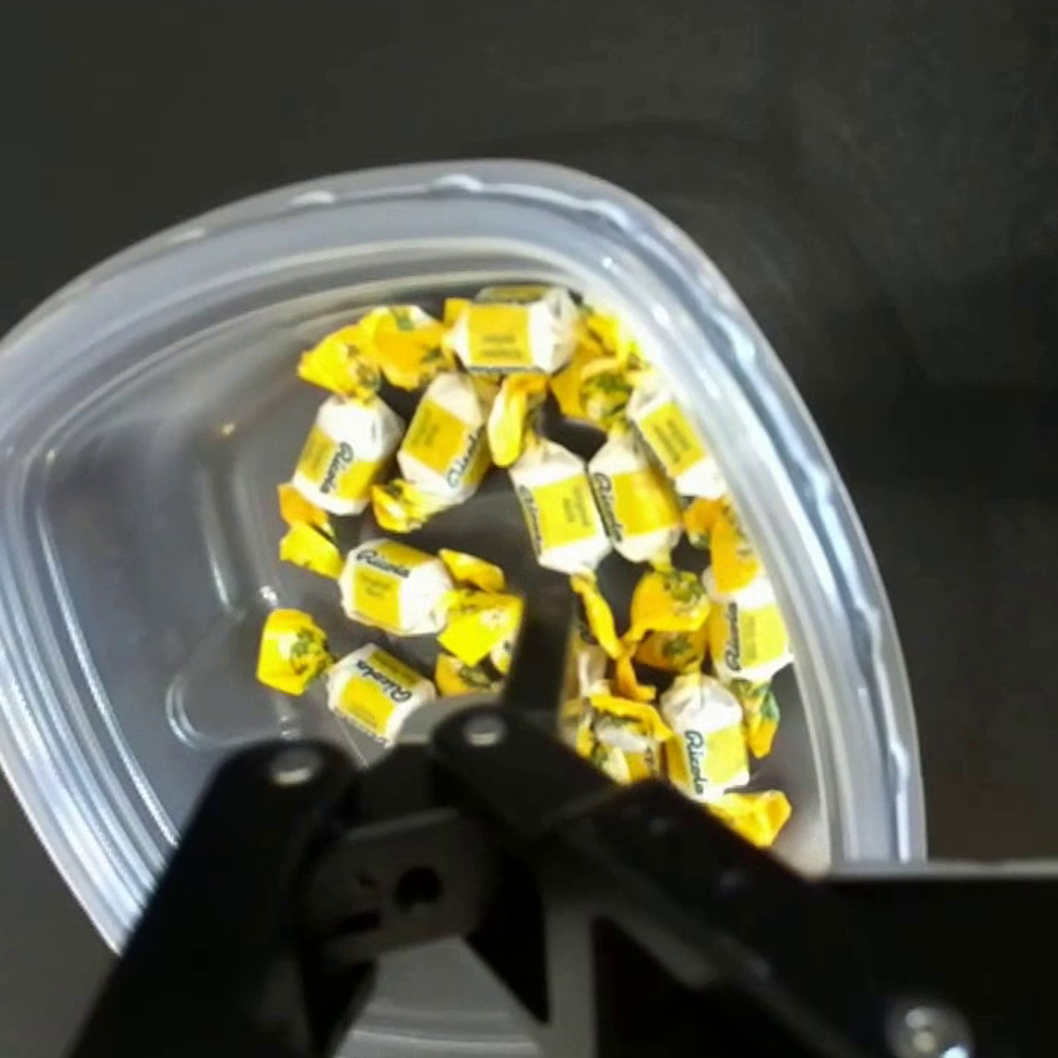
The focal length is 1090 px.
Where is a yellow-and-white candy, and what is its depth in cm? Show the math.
Pixel: (511, 335)
Edges: (448, 329), (578, 329)
Span in the image = 578 − 448 = 130 px
Real span ≈ 2.6 cm
Depth = focal length × real span ÷ span in the image = 1090 × 2.6 ÷ 130 = 21.8 cm
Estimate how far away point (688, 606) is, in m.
0.22
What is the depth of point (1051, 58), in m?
0.19
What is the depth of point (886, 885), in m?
0.10
